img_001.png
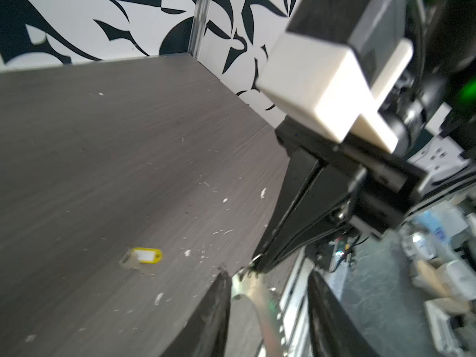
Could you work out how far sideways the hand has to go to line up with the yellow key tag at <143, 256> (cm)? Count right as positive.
-20.4

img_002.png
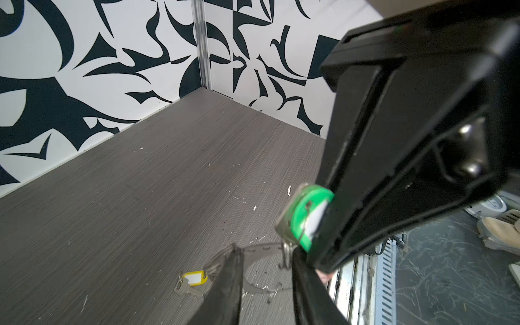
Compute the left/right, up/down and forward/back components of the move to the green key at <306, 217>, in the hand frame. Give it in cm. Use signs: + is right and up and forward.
[1.7, 3.5, -0.7]

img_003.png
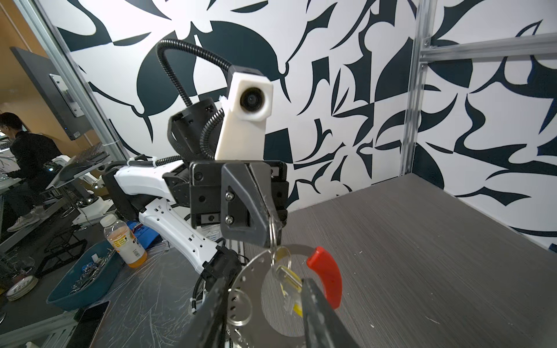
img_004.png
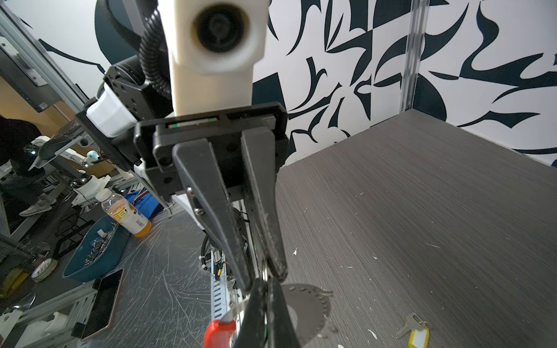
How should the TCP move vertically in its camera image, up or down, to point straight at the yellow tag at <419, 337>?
down

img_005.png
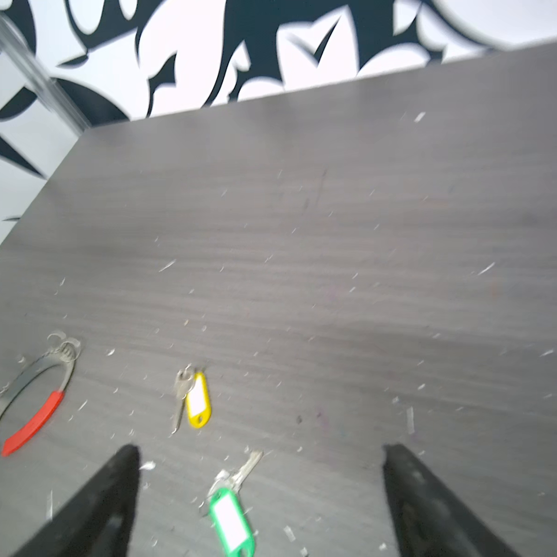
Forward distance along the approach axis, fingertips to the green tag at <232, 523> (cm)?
7.1

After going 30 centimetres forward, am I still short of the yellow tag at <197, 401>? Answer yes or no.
No.

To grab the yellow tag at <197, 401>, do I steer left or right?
left

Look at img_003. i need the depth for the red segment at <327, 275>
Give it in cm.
12.8

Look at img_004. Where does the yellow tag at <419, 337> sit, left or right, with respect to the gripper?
right

